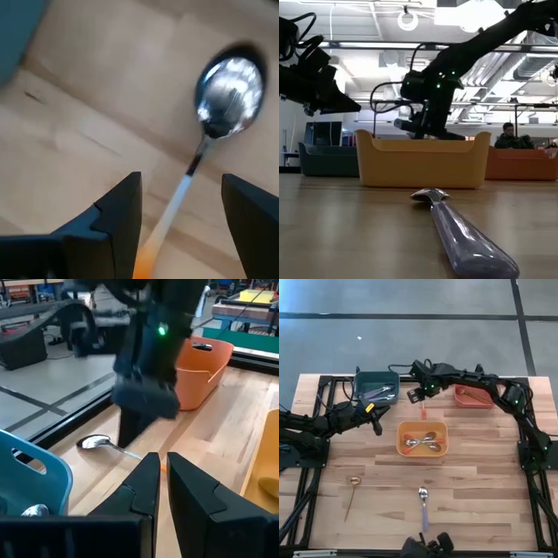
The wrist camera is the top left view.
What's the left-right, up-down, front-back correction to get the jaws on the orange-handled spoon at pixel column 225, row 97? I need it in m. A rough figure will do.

right 0.02 m, up 0.03 m, forward 0.03 m

